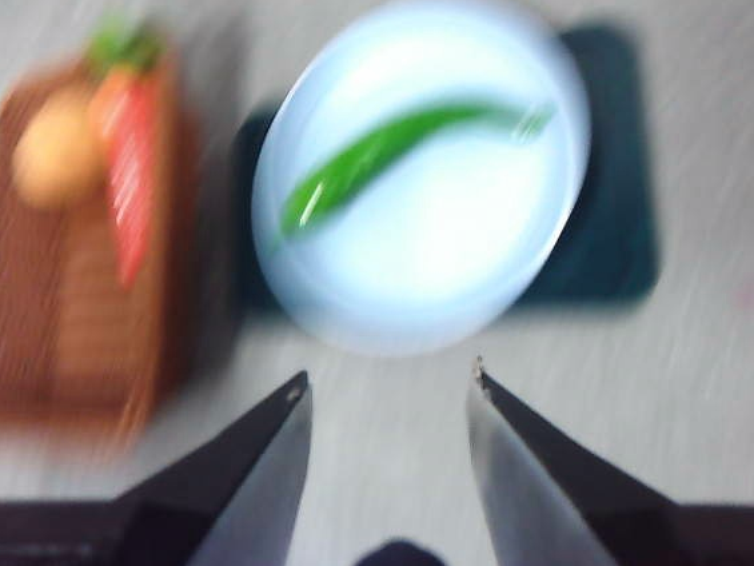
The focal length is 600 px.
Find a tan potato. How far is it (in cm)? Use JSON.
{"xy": [58, 159], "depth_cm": 43.5}
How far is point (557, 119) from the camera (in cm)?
31.1
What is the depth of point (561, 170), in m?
0.306
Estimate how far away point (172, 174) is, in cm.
38.9
